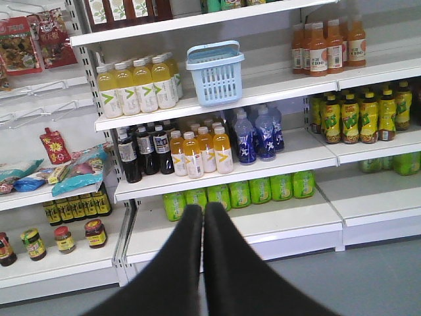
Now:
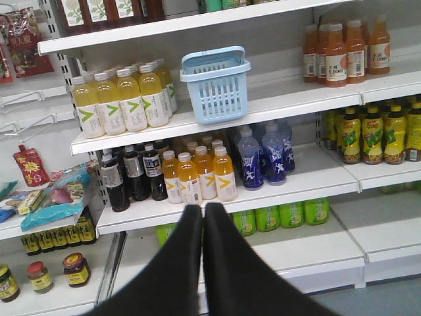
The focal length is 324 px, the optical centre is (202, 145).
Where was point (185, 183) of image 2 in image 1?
[190, 157]
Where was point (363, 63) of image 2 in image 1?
[341, 56]
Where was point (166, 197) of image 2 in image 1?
[173, 171]
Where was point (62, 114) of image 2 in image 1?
[83, 101]
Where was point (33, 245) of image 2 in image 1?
[56, 217]
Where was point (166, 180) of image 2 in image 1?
[173, 155]
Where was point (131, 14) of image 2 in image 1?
[146, 14]
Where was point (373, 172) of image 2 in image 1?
[350, 149]
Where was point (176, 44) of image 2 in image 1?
[182, 40]
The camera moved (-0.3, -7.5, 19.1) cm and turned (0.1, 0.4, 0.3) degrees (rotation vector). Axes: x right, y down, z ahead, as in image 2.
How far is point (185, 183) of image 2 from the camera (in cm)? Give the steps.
Same point in image 1: (190, 157)
Lens distortion: small
Without the rotation = (190, 157) rotated by (-0.1, -0.4, -0.3) degrees = (188, 158)
Disparity in y = 158 - 183 = -25 px
Pixels from centre = 158 - 145 = 13 px
Depth = (focal length * move down - pixels from centre * move ahead) / disparity = (324 * (-7.5) - 13 * 19.1) / (-25) = (-2430 - 248.3) / (-25) = -2678.3 / (-25) = 107.1 cm
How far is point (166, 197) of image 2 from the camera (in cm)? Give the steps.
Same point in image 1: (173, 171)
Lens distortion: small
Without the rotation = (173, 171) rotated by (-0.1, -0.4, -0.3) degrees = (171, 172)
Disparity in y = 172 - 197 = -25 px
Pixels from centre = 172 - 145 = 27 px
Depth = (focal length * move down - pixels from centre * move ahead) / disparity = (324 * (-7.5) - 27 * 19.1) / (-25) = (-2430 - 515.7) / (-25) = -2945.7 / (-25) = 117.8 cm
